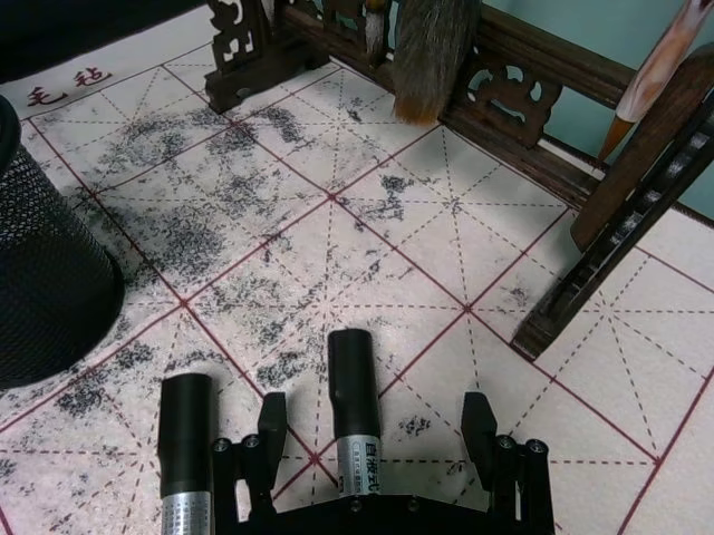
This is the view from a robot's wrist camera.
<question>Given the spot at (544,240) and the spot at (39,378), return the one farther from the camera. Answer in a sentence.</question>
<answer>Comparing the spot at (39,378) and the spot at (544,240), the more distant object is the spot at (544,240).</answer>
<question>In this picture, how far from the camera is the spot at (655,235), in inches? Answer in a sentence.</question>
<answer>Measured from the camera, the spot at (655,235) is 9.6 inches away.</answer>
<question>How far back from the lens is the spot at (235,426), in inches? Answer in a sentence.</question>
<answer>The spot at (235,426) has a depth from the camera of 7.3 inches.</answer>
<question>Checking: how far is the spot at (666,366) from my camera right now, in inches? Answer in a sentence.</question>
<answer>The spot at (666,366) has a depth from the camera of 7.9 inches.</answer>
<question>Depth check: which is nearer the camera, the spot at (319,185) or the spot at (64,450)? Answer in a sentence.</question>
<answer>Of the spot at (319,185) and the spot at (64,450), the one in front from the camera's view is the spot at (64,450).</answer>
